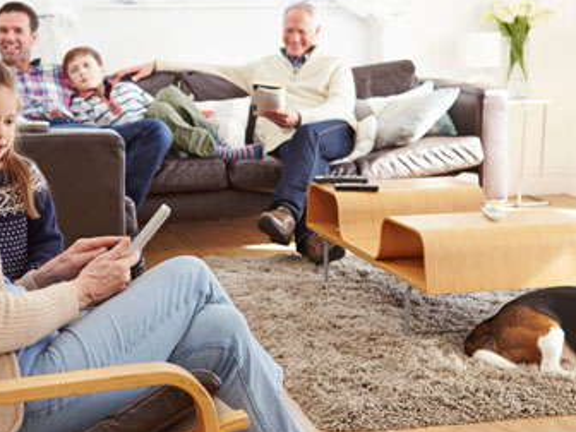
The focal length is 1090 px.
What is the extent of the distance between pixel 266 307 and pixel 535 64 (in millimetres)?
3584

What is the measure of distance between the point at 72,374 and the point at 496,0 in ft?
18.8

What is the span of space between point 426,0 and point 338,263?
8.56 ft

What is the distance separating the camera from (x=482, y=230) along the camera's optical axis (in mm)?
3770

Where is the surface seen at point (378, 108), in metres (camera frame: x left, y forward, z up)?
(-0.50, 6.02, 0.59)

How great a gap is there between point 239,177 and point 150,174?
0.49 metres

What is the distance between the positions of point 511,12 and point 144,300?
506cm

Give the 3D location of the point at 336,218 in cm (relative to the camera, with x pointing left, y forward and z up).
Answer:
(-21, 470, -1)

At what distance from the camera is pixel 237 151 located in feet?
18.3

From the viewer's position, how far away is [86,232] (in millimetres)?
3836

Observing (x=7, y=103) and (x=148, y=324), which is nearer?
(x=148, y=324)

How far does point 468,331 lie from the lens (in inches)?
154

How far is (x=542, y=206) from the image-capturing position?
6.70 metres

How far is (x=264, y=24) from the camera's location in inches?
268

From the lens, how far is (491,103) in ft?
19.2

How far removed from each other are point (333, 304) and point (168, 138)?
1.47 m

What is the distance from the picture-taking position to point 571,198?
23.2 feet

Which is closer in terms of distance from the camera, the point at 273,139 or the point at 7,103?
the point at 7,103

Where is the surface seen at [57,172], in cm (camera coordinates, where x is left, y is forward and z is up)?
(80, 376, 15)

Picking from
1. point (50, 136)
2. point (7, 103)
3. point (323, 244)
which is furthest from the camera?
point (323, 244)

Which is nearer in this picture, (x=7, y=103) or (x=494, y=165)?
(x=7, y=103)

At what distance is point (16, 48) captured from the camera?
208 inches

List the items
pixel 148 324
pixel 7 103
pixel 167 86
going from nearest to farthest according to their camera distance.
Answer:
1. pixel 148 324
2. pixel 7 103
3. pixel 167 86
